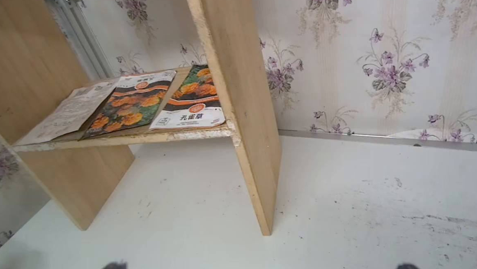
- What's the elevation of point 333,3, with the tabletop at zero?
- Its height is 25.5 centimetres.
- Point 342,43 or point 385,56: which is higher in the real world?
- It's point 342,43.
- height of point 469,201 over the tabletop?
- Its height is 0.0 centimetres.
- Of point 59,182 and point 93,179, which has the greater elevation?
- It's point 59,182.
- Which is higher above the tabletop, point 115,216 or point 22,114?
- It's point 22,114.
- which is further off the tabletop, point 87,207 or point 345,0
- Point 345,0 is higher.
